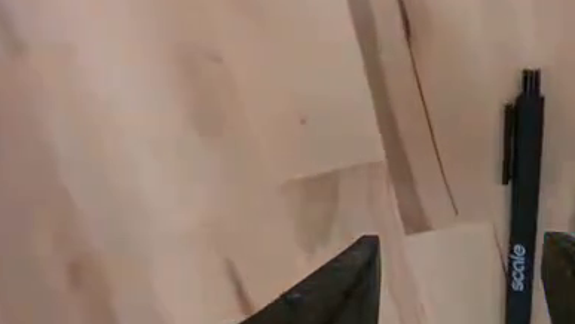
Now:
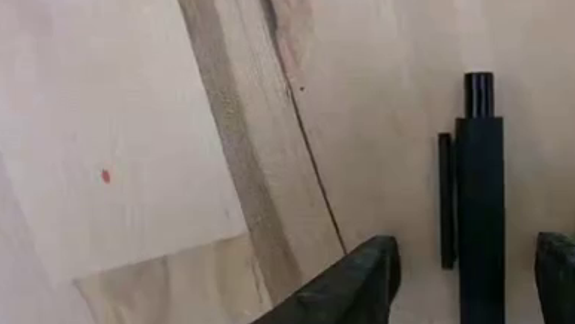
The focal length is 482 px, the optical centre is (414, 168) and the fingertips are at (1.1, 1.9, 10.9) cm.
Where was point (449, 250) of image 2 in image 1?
[507, 173]
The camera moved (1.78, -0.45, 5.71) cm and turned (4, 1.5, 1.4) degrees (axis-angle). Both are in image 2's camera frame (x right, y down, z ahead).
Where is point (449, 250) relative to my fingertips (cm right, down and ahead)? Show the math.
Match in image 1: (507, 173)
Lens distortion: small
With the camera's turn undone = (507, 173) rotated by (-4, -1.5, -1.4) degrees = (495, 205)
Shift in x = 495 - 449 = 46 px
Pixels from centre = 495 - 414 = 81 px
Depth = (focal length · move right - pixels from centre · move ahead) / shift = (482 · 1.78 - 81 · 5.71) / 46 = (857.96 - 462.51) / 46 = 395.45 / 46 = 8.6 cm
Right of the camera = (x - centre x) · depth / focal length = (449 - 414) · 8.6 / 482 = 0.6 cm
Down from the camera = (y - centre y) · depth / focal length = (250 - 168) · 8.6 / 482 = 1.5 cm
From the fingertips = (right, down, depth) - fingertips = (0.6, 1.5, 8.6) - (1.1, 1.9, 10.9) = (-0.5, -0.4, -2.3) cm
Between the fingers? maybe
